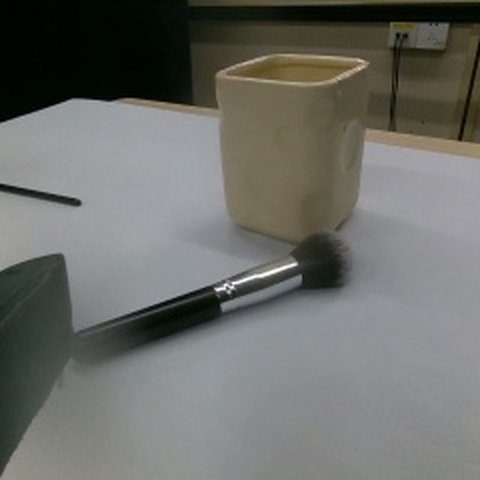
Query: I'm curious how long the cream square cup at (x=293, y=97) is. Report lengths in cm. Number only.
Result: 13.5
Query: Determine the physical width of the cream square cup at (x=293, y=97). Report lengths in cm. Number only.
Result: 9.6
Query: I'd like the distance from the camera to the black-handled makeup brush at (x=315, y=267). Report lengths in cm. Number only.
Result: 24.9
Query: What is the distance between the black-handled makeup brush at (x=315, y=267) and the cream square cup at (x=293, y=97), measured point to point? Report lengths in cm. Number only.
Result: 9.6
